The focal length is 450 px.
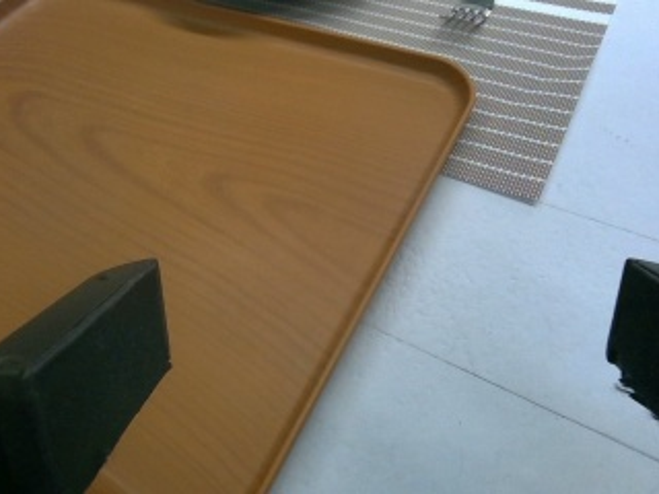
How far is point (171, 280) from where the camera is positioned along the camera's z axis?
0.214 meters

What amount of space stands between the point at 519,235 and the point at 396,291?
2.52 inches

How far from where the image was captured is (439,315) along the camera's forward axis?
0.191 metres

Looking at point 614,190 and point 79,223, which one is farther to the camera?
point 79,223

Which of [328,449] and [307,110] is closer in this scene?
[328,449]

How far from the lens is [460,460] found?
161 mm

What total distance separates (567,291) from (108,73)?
31.0 cm

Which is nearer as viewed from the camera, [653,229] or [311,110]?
[653,229]

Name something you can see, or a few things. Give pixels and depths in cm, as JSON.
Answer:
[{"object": "tray", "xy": [165, 186], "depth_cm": 24.6}, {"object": "table", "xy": [528, 361], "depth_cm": 17.6}]

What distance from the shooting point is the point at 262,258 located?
8.40 inches

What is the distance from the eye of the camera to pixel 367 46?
0.270 m

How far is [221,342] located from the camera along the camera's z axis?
0.194 meters

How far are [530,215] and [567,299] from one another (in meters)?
0.045

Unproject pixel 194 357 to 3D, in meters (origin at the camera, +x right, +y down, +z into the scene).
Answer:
(-0.057, 0.047, 0.193)

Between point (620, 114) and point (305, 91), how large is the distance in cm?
17.6

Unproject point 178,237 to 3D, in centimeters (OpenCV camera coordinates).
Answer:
(-7.5, -0.5, 22.6)

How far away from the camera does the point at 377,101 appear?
25.7 centimetres

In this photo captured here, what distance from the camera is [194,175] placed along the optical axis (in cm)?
24.7
